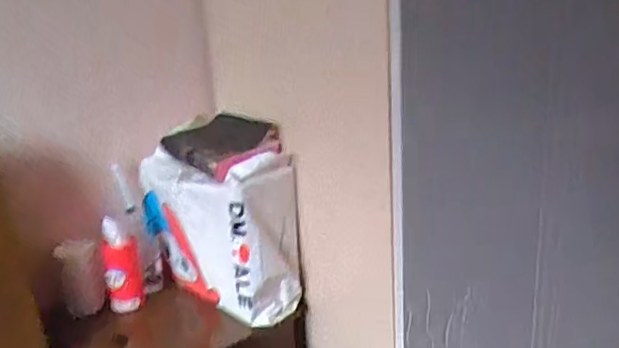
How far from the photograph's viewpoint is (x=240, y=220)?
1.01 metres

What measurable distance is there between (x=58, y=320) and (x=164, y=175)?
316 millimetres

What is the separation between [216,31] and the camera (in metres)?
1.03

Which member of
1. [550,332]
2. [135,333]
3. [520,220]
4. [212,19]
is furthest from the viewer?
[550,332]

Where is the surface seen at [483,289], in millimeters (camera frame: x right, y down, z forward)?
(407, 269, 1377)

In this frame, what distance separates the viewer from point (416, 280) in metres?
1.33

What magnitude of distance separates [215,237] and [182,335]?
9.09 inches

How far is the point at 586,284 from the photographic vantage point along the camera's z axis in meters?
1.49

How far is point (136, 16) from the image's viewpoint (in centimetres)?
115.9

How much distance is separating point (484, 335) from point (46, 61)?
1.15 meters

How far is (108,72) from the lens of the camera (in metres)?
1.14

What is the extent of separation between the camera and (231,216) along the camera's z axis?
1.00 m

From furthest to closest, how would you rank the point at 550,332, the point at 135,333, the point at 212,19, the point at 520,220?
the point at 550,332 > the point at 520,220 > the point at 135,333 > the point at 212,19

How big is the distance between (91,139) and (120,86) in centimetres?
14.3

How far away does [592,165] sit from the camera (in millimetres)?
1261

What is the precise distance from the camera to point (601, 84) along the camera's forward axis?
3.395 ft

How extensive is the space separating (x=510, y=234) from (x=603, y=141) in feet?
0.90

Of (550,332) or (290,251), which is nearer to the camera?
(290,251)

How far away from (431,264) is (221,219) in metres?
0.55

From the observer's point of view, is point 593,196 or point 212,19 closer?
point 212,19

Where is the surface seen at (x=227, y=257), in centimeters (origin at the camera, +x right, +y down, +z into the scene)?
(-14.6, 14.7, 104.7)

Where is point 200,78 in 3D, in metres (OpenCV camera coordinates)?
(-0.226, -0.197, 1.226)

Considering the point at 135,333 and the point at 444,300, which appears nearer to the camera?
the point at 135,333
